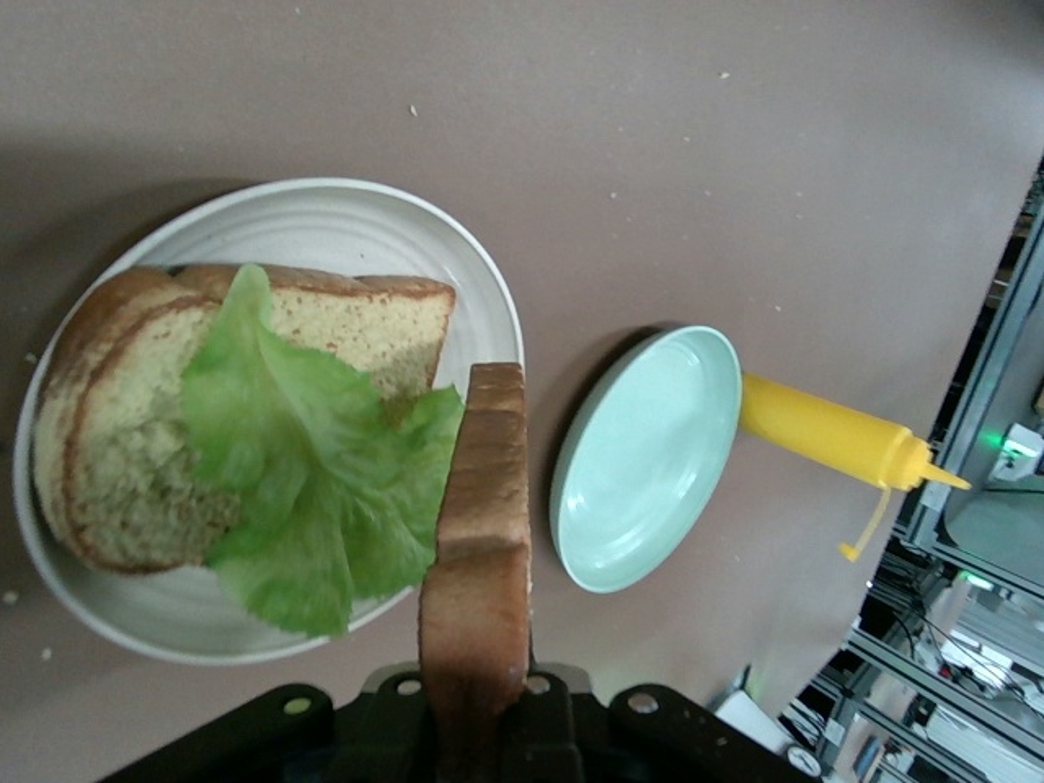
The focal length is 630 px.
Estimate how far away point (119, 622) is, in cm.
22.5
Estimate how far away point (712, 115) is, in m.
0.393
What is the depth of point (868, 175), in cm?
59.0
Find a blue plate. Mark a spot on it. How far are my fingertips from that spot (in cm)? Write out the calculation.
Where the fingertips would meet: pixel (487, 637), depth ≈ 16.4 cm
Blue plate: pixel (643, 455), depth ≈ 47.6 cm
Ahead = object depth - fingertip depth = 47.6 - 16.4 = 31.2 cm
Right of the fingertips ≈ 9.8 cm
Down from the fingertips ≈ -1.9 cm
Straight-line distance = √(ahead² + right² + down²) = √(31.2² + 9.8² + (-1.9)²) = 32.8 cm
